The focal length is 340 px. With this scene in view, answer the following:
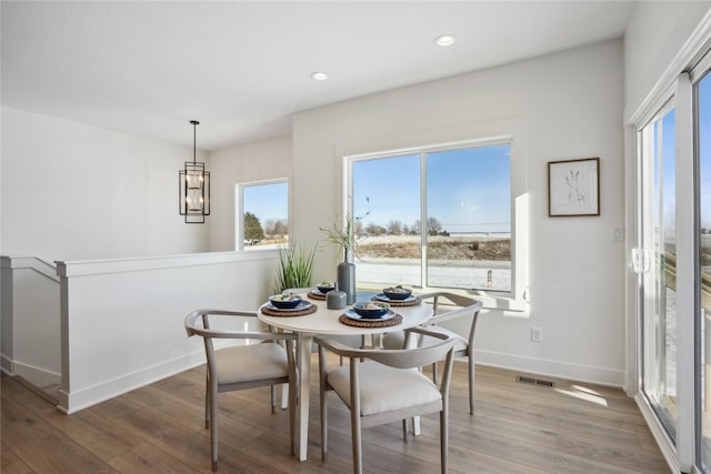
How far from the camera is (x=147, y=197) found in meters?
4.90

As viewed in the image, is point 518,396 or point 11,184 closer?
point 518,396

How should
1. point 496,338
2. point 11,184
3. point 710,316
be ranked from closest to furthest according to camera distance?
point 710,316
point 496,338
point 11,184

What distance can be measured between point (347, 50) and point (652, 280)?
2.65m

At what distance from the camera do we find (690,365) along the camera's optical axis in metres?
1.58

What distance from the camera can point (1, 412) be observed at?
238cm

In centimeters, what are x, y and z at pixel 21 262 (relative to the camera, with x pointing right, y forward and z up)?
(-289, 299, -22)

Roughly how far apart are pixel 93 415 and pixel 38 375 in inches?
43.0

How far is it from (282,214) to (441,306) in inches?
112

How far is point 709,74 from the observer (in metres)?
1.47

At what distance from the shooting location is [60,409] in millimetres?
2398

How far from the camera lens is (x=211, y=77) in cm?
307

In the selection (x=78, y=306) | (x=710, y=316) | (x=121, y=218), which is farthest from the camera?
(x=121, y=218)

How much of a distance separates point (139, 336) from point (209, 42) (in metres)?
2.35

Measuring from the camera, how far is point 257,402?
8.13ft

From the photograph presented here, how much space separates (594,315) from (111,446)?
11.0ft

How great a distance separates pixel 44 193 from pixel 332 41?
12.2ft

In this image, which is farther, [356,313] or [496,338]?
[496,338]

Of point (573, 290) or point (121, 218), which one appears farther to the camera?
point (121, 218)

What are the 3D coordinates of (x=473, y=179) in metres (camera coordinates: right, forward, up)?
(1.08, 3.14, 0.53)

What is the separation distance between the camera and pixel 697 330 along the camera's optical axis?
1575mm

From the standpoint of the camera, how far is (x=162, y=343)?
297cm

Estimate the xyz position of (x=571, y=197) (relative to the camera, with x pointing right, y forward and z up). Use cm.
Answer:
(169, 269, 31)
